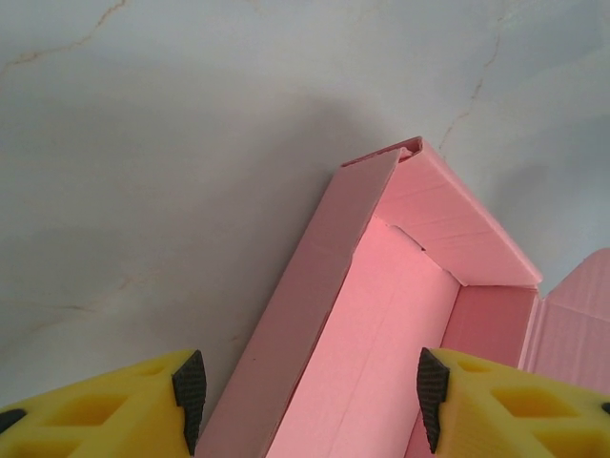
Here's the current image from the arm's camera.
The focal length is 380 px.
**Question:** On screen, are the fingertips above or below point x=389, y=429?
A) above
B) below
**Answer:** A

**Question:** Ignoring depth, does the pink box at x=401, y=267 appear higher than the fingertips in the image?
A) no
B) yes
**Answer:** B

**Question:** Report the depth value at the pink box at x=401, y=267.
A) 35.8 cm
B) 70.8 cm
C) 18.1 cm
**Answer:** C

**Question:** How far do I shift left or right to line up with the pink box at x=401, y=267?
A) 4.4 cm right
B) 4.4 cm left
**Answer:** A

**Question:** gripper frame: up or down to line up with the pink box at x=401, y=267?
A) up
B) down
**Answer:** B

